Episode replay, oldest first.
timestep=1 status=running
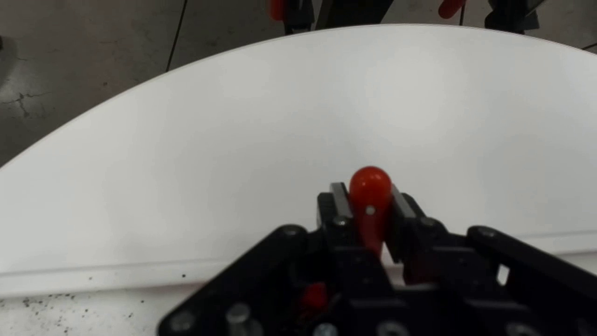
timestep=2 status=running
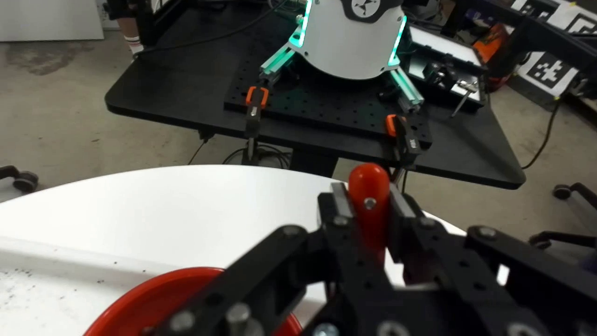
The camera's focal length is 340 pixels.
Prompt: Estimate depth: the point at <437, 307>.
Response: 0.089 m

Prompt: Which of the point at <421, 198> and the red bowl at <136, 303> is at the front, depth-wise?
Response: The red bowl at <136, 303>

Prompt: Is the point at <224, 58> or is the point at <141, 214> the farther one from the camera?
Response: The point at <224, 58>

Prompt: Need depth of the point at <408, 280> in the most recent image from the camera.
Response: 0.134 m

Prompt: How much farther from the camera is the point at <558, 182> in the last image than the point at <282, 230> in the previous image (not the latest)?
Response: 1.651 m

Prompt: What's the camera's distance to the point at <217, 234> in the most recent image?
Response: 0.361 m

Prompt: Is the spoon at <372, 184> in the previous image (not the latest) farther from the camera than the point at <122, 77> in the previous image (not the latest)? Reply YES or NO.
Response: NO

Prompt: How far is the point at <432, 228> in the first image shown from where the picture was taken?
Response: 0.125 m

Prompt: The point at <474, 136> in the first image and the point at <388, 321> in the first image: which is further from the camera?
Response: The point at <474, 136> in the first image

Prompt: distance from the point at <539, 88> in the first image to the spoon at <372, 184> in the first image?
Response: 0.205 m

